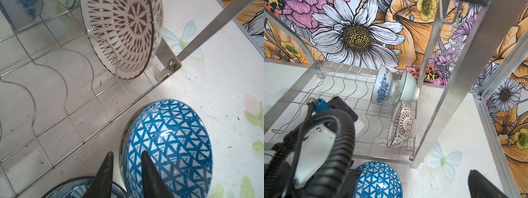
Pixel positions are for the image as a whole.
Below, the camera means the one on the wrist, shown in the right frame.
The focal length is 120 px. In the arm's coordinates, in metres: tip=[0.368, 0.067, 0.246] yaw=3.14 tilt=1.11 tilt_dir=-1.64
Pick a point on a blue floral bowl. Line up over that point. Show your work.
Blue floral bowl: pixel (382, 86)
Where the gripper would land: (400, 192)
Gap right in the image ~ -0.060 m
Gap up in the image ~ 0.227 m
Image right, in the arm's axes = (cos(yaw), sin(yaw)) = (cos(3.14), sin(3.14)) = (-1.000, 0.002)
Image up, in the arm's axes = (-sin(yaw), cos(yaw)) = (-0.002, -1.000)
Move = gap right * image right + gap up * image up = -0.060 * (-1.000, 0.002) + 0.227 * (-0.002, -1.000) = (0.060, -0.227) m
Target = tip + move = (0.368, 0.067) + (0.060, -0.227) = (0.428, -0.160) m
Length of the move = sqrt(0.060**2 + (-0.227)**2) = 0.235 m
Lined up before moving (within 0.02 m)? 0.235 >= 0.02, so no
